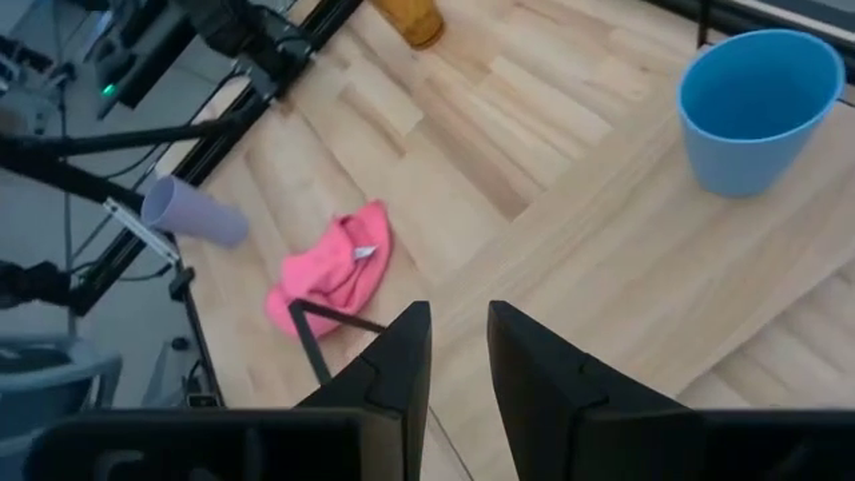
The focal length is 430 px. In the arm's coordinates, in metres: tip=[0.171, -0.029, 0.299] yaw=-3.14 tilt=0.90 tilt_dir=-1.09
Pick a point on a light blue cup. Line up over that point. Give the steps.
Light blue cup: at (762, 86)
Spot straight below the gripper: (625, 396)
Error right in the image: about 0.130 m
Error up in the image: about 0.189 m
Image right, in the arm's axes = (cos(yaw), sin(yaw)) = (cos(-3.14), sin(-3.14)) = (-1.000, -0.002)
Image up, in the arm's axes = (-sin(yaw), cos(yaw)) = (0.002, -1.000)
Move = error right * image right + error up * image up = 0.130 * (-1.000, -0.002) + 0.189 * (0.002, -1.000) = (-0.130, -0.189) m
New position = tip + move = (0.171, -0.029) + (-0.130, -0.189) = (0.041, -0.218) m
Distance to move = sqrt((-0.130)^2 + (-0.189)^2) = 0.229 m
Lined up already (within 0.02 m)? 0.229 >= 0.02, so no
